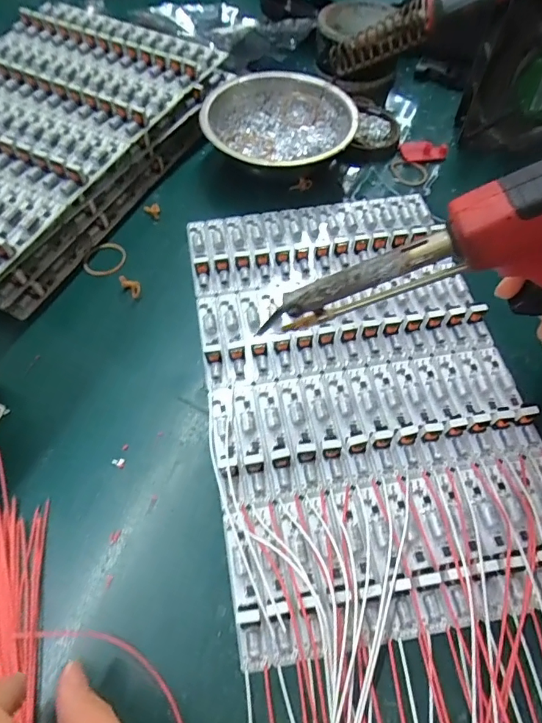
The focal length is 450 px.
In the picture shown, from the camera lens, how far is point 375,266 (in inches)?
8.32

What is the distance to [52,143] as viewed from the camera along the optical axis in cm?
34.1

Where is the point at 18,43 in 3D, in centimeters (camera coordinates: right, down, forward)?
(-23.2, -29.3, 41.6)

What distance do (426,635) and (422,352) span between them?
0.535 feet

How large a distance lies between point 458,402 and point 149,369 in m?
0.20

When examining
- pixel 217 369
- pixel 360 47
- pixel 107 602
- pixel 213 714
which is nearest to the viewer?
pixel 213 714

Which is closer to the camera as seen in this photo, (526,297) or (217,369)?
(526,297)

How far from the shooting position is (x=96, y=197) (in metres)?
0.35

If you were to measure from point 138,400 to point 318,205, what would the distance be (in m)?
0.21

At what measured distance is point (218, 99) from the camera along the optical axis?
396 mm

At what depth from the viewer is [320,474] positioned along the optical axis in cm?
26.1

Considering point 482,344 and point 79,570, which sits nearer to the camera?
point 79,570

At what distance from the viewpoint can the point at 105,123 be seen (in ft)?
1.17

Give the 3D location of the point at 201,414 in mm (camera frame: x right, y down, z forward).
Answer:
(-44, 33, 283)

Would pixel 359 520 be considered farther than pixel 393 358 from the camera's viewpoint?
No

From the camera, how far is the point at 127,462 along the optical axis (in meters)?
0.27

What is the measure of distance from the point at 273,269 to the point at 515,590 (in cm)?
24.6

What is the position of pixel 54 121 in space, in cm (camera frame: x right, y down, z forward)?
(-17.3, -19.2, 36.0)

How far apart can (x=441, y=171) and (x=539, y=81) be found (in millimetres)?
93

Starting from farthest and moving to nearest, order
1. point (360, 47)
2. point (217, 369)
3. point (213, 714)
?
point (360, 47)
point (217, 369)
point (213, 714)

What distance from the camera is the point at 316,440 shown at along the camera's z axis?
271mm

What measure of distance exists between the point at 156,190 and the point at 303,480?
27.0 centimetres

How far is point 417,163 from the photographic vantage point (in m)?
0.40
